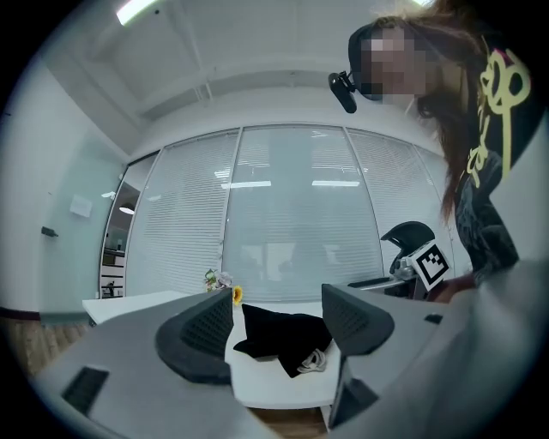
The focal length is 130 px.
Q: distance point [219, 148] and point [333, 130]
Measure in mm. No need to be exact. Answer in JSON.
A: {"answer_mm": 1181}
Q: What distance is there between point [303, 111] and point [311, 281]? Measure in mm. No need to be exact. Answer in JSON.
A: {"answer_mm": 1745}
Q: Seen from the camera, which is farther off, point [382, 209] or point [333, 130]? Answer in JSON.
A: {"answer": "point [333, 130]"}
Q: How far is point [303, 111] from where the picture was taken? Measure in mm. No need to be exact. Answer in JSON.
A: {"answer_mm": 1235}
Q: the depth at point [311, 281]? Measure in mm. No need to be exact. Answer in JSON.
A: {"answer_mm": 717}
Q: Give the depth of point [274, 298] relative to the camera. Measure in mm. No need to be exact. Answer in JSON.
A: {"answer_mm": 699}
